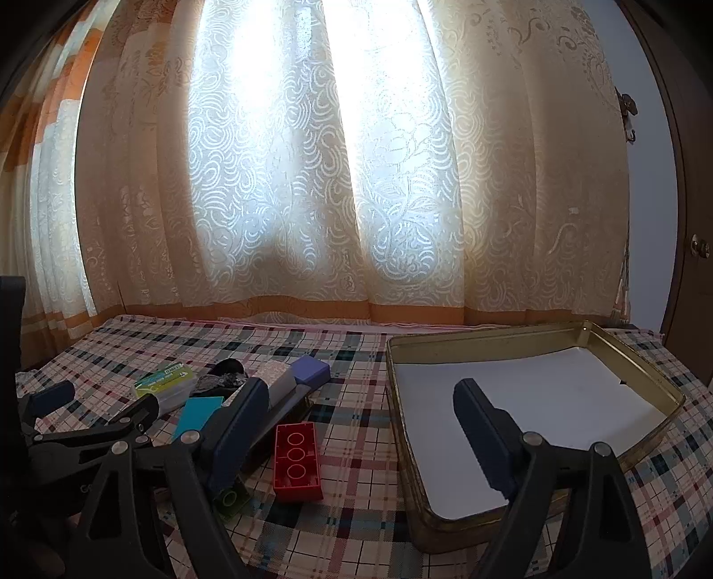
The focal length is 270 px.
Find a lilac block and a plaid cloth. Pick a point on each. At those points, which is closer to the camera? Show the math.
Lilac block: at (313, 373), depth: about 27.5 cm
Plaid cloth: at (352, 533), depth: about 12.9 cm
Compare the depths: 12.9 < 27.5
Closer: plaid cloth
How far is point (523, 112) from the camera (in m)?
0.254
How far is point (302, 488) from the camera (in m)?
0.144
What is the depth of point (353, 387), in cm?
28.1
